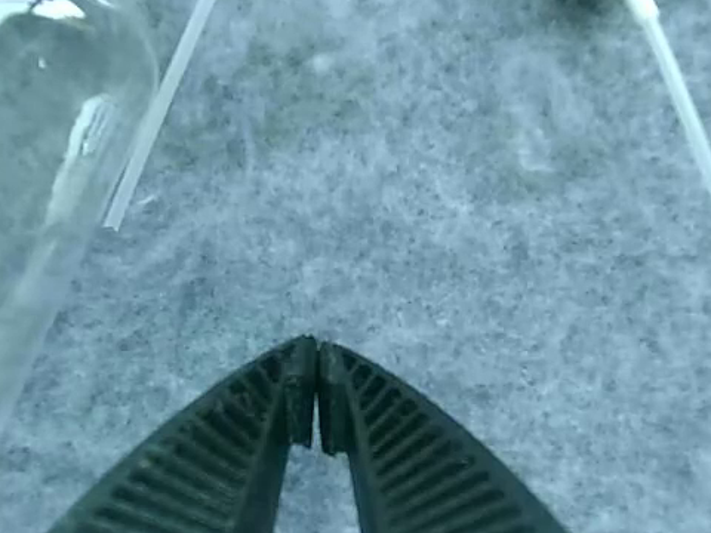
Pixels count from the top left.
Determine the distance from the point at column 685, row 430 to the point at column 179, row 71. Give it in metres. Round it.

It comes to 0.12 metres.

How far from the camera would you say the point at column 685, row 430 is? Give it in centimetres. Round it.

That's 13 centimetres.

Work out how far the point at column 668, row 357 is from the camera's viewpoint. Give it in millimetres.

Around 130 millimetres.

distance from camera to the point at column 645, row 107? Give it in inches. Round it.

5 inches, roughly.

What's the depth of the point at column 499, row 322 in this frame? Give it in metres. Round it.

Roughly 0.13 metres from the viewpoint.

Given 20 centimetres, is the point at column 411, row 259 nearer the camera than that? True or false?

True

